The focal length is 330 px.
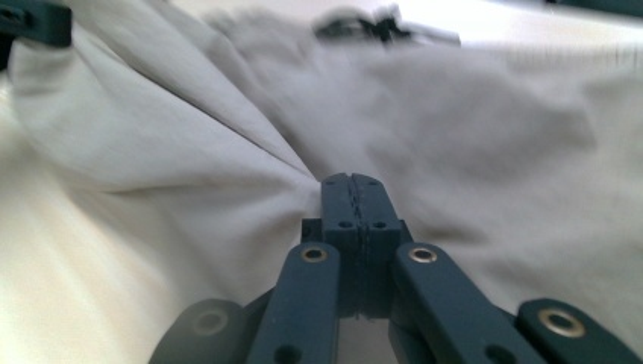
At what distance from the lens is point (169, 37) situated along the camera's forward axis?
198 millimetres

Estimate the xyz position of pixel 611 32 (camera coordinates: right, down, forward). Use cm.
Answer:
(23.0, -11.8, 25.9)

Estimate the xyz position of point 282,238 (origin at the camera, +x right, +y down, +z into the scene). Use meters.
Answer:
(-0.018, 0.027, 0.157)

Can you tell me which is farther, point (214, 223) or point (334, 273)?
point (214, 223)

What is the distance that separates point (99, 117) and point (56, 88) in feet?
0.151

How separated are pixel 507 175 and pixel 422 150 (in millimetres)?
48

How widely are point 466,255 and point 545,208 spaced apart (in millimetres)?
44

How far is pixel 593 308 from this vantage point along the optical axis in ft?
0.338

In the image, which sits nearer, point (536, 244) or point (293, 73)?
point (536, 244)

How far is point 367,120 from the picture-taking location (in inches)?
8.88

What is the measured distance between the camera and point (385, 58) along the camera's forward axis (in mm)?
258

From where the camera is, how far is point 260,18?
13.66 inches

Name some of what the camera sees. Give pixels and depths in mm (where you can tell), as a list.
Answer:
- drawstring (364, 25): 315 mm
- shorts (457, 114)

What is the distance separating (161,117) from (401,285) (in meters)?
0.160

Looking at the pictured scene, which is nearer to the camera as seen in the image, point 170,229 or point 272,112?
point 170,229

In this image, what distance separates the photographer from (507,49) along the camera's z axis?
263 mm

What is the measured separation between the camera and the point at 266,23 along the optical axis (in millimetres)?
338

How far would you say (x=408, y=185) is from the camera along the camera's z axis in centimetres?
18.6
